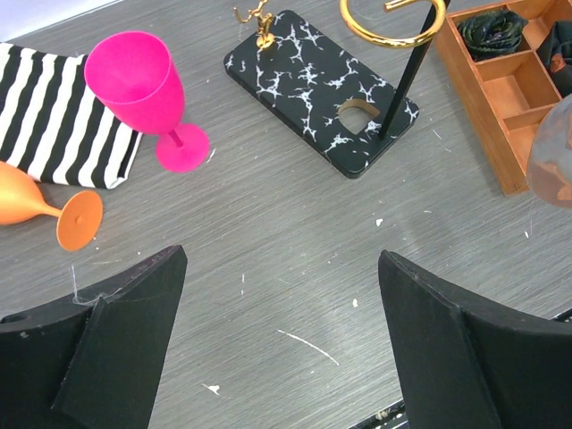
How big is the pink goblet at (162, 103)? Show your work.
Physical size ≈ 17.9 cm
Edge pixels: (103, 41), (207, 150)
Apparent size = √((207 - 103)² + (150 - 41)²) = 151 px
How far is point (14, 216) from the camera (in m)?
0.418
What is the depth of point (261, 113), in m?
0.496
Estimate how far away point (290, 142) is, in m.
0.481
